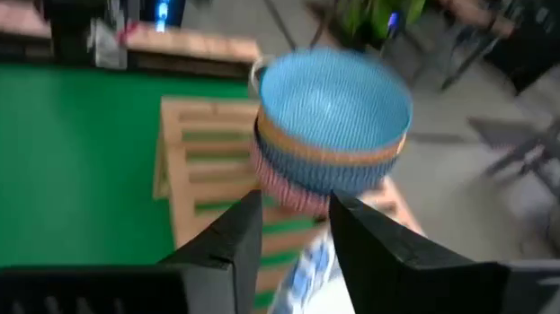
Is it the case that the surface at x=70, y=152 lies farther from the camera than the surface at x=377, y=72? Yes
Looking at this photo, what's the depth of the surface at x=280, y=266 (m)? 0.24
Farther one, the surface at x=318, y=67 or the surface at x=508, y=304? surface at x=318, y=67
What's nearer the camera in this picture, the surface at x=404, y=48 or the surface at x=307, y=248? surface at x=307, y=248
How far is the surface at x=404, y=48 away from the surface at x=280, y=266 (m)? 4.07
